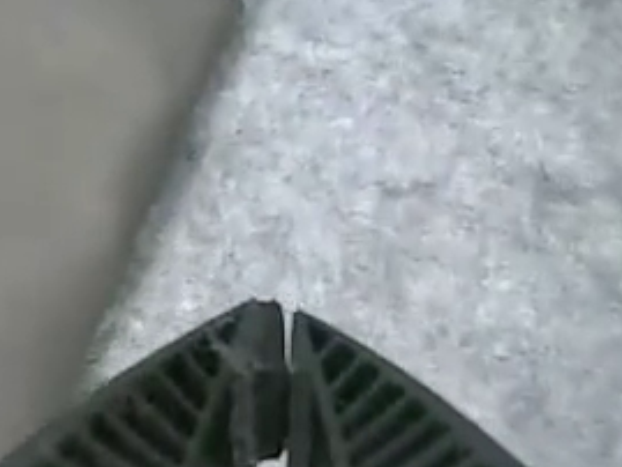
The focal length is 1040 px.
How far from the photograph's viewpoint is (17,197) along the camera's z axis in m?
0.212

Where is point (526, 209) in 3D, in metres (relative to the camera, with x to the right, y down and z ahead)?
(0.044, -0.005, 0.211)

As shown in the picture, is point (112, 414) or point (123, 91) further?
point (123, 91)

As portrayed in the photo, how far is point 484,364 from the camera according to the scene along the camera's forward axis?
223 mm

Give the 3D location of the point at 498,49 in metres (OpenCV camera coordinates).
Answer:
(0.037, -0.036, 0.201)

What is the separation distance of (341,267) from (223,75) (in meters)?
0.046

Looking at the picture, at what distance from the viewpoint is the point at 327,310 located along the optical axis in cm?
21.9

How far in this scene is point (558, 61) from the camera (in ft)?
0.661

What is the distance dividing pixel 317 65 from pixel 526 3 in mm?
42

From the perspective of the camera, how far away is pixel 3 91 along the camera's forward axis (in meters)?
0.205

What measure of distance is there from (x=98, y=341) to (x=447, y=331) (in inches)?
2.88

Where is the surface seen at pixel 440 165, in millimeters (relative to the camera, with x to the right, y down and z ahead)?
(26, -14, 209)

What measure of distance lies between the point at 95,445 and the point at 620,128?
13.8 cm

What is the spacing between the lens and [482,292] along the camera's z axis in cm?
21.7

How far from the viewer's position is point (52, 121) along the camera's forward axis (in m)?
0.206

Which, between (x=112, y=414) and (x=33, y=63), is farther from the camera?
(x=33, y=63)

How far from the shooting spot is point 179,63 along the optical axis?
202mm

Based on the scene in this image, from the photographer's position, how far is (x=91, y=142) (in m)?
0.208

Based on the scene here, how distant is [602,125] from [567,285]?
34 millimetres

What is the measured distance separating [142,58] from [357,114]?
0.043 meters
